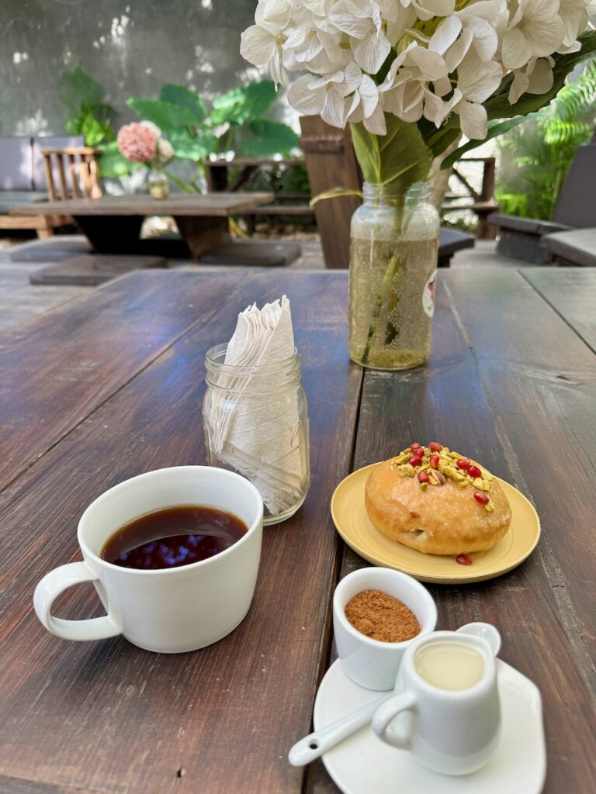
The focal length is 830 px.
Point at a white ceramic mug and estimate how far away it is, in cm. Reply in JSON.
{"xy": [165, 590], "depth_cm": 42.3}
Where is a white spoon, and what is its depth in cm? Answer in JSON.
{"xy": [369, 709], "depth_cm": 40.4}
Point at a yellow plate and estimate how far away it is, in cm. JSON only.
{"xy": [431, 563], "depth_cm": 50.1}
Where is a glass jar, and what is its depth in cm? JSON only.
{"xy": [393, 277], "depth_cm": 76.3}
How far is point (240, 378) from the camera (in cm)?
53.8
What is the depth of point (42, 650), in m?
0.458
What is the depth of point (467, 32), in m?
0.564
